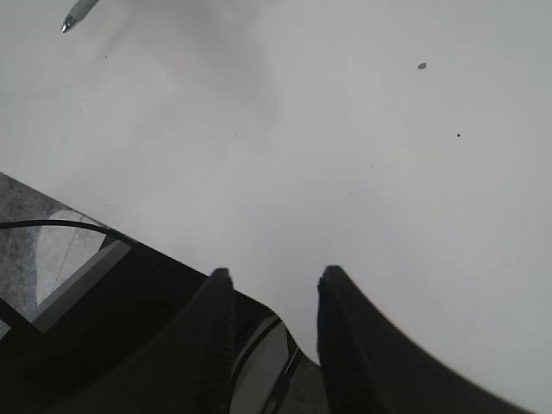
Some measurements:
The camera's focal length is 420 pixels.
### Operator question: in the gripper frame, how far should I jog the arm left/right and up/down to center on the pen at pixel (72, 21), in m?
left by 0.177 meters, up by 0.053 meters

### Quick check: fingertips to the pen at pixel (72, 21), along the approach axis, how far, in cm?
about 32.2 centimeters

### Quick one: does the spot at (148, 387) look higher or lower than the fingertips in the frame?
lower

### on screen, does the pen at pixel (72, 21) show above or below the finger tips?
above

